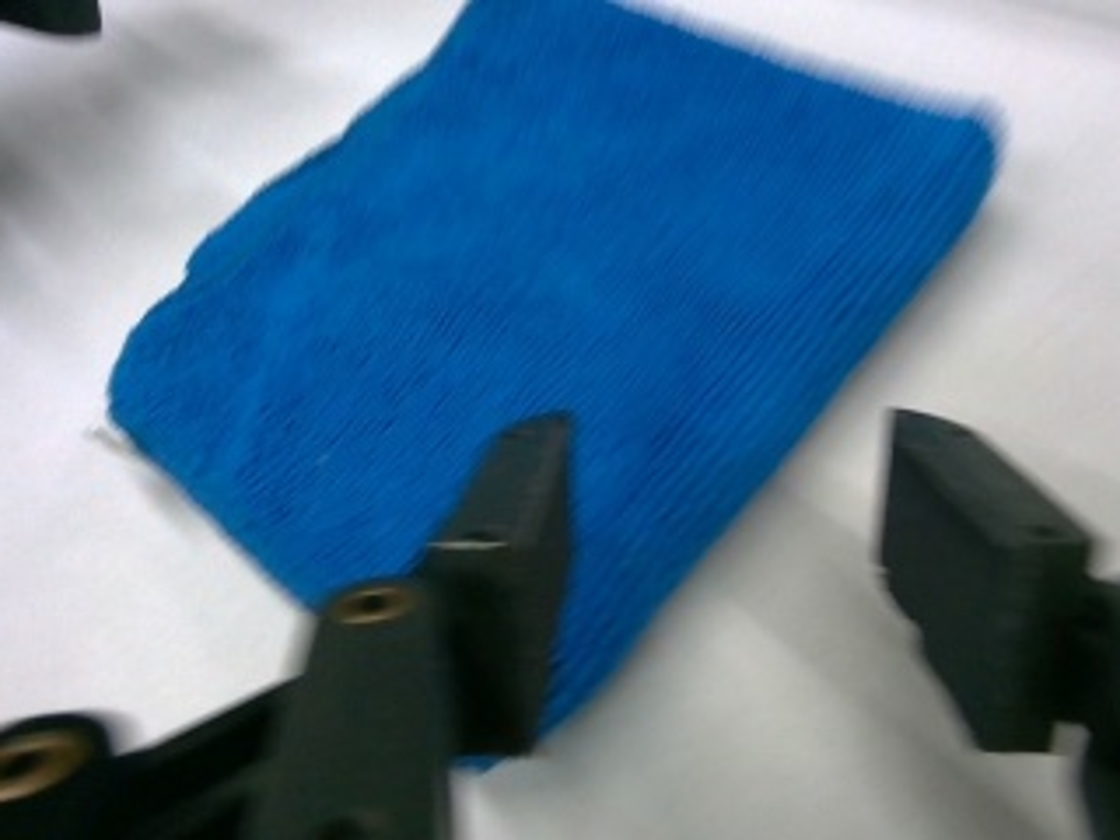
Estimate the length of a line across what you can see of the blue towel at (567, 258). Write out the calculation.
True size ≈ 15.2 cm
Edges: (298, 593), (735, 50)
Apparent size = √((735 - 298)² + (593 - 50)²) = 697 px
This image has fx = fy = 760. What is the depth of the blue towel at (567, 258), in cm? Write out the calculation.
Distance from the camera = focal length × true size / apparent size = 760 × 15.2 / 697 = 16.6 cm
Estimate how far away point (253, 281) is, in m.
0.188
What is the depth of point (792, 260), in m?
0.146
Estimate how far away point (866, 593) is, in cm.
12.5
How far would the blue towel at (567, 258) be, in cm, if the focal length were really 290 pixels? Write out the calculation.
Distance from the camera = focal length × true size / apparent size = 290 × 15.2 / 697 = 6.3 cm
